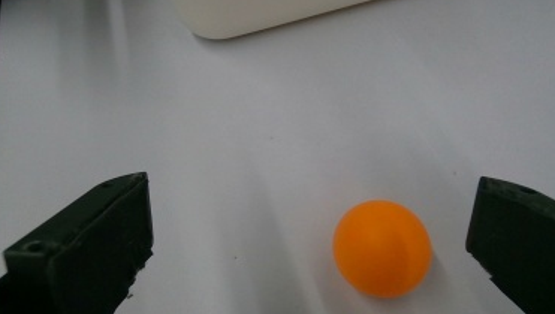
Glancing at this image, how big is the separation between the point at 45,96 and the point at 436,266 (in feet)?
0.88

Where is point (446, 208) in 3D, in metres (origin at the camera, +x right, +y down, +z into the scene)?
(0.088, 0.027, 0.169)

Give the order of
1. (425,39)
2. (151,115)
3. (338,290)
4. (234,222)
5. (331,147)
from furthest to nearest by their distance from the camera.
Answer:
(425,39), (151,115), (331,147), (234,222), (338,290)

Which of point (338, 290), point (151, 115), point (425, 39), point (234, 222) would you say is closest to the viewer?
point (338, 290)

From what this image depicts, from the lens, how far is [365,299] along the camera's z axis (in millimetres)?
148

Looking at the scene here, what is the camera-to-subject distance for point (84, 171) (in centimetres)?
19.4

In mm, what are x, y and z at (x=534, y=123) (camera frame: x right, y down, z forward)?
(153, -20, 193)

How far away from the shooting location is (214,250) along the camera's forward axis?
164 millimetres

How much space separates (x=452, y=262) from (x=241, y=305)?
10.2 cm

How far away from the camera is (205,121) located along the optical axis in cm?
20.8

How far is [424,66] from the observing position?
222 millimetres

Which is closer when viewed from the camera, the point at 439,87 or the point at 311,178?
the point at 311,178

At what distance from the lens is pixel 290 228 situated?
168 mm

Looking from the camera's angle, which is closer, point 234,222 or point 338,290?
point 338,290

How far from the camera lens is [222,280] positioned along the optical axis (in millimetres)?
157

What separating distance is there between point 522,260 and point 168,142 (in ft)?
0.59

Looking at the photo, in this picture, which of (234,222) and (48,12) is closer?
(234,222)

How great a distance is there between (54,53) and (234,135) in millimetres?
169

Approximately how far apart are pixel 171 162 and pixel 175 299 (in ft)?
0.26

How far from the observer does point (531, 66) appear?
0.710 ft

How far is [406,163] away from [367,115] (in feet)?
0.13

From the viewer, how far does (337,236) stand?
139 mm

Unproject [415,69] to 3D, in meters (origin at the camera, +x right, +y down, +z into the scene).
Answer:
(0.094, -0.059, 0.221)
